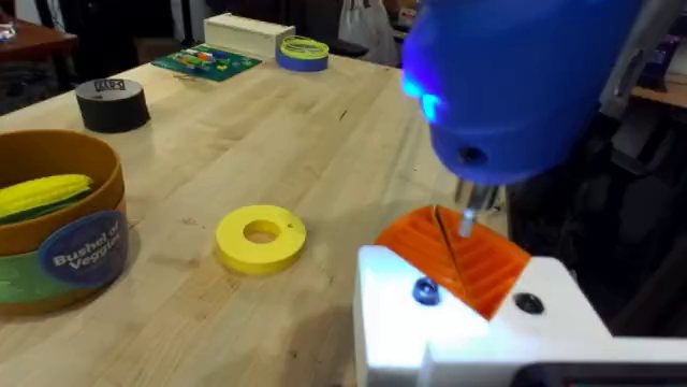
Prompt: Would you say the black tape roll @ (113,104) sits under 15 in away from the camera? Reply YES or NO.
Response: NO

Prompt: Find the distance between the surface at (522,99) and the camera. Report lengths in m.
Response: 0.084 m

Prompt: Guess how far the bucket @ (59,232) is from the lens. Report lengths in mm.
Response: 266 mm

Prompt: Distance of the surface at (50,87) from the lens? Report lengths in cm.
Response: 269.0 cm

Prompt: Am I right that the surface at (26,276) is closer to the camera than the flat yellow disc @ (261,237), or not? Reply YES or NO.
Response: YES

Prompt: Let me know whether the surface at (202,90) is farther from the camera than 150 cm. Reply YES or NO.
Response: NO

